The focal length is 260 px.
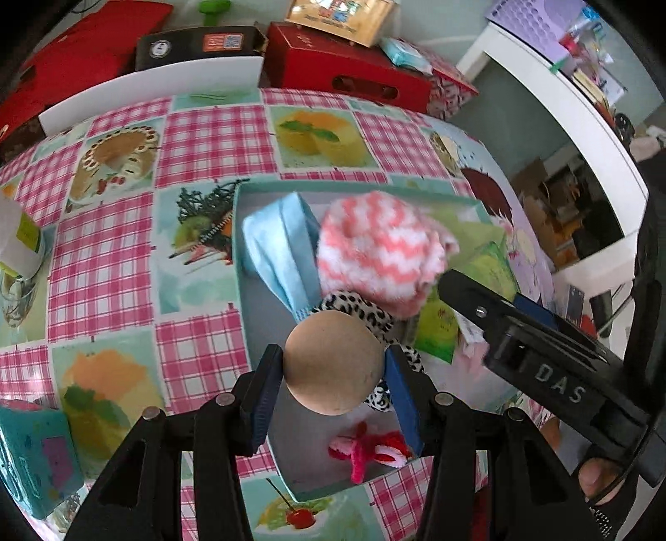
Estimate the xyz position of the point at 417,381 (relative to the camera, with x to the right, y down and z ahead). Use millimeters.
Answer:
(31, 35, 86)

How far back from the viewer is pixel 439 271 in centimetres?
14.6

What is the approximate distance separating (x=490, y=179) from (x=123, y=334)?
0.54m

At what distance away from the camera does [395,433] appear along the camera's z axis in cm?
14.9

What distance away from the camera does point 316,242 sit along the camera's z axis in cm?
15.1

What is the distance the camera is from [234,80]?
270 millimetres

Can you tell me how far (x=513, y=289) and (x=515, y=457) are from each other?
14.4 cm

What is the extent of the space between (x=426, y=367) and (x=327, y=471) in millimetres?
121

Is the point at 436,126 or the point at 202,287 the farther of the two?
the point at 436,126

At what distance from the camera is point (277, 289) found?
15.2 centimetres

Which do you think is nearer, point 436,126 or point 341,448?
point 341,448

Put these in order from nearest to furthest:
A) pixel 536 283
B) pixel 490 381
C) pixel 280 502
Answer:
pixel 280 502 < pixel 490 381 < pixel 536 283

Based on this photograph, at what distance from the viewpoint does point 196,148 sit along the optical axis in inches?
8.18

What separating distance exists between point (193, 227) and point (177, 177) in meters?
0.06

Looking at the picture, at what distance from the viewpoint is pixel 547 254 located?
485 mm

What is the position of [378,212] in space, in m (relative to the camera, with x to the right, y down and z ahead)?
(0.031, -0.048, 0.161)

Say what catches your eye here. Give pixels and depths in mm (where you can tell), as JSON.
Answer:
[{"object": "teal box", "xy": [33, 454]}, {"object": "pink-and-white fluffy cloth", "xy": [375, 246], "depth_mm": 155}, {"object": "shallow teal-rimmed tray", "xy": [246, 300]}, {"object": "beige ball", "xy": [333, 375], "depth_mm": 106}, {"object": "blue cloth", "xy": [279, 250], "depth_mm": 144}, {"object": "pink checked tablecloth", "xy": [200, 137], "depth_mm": 214}]

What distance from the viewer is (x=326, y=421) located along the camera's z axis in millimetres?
168
